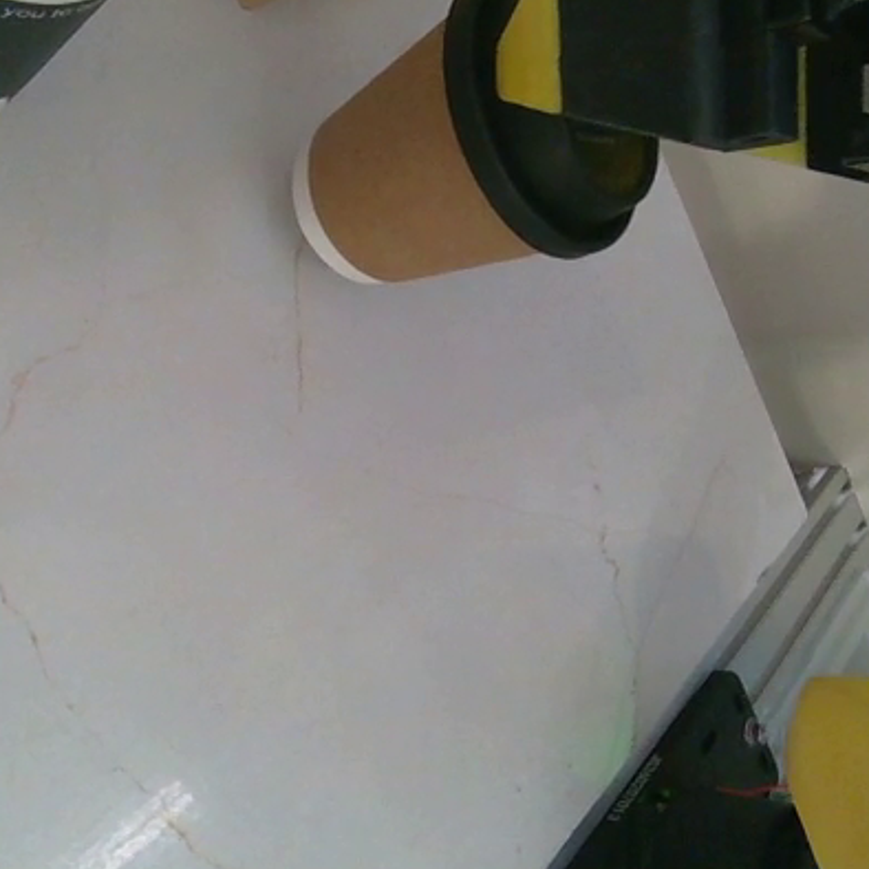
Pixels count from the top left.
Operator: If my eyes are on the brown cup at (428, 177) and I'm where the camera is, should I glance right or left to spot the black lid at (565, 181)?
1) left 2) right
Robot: 2
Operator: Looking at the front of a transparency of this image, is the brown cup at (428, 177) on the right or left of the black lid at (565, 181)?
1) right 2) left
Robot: 2
